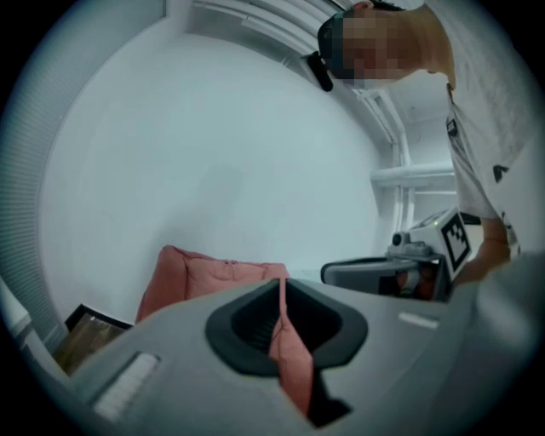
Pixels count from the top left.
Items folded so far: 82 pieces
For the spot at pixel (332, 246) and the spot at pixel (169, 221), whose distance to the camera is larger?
the spot at pixel (332, 246)

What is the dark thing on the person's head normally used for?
It looks like a cap, which is normally worn to cover or shade the head.

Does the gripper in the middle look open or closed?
Closed, or nearly closed

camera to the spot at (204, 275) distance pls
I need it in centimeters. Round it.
53 centimetres

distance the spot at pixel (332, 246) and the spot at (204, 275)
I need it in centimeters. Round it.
119 centimetres

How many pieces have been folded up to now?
So far, 82 pieces have been folded.

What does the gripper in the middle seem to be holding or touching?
It seems to be touching a strip of soft, reddish-pink material that looks like fabric.

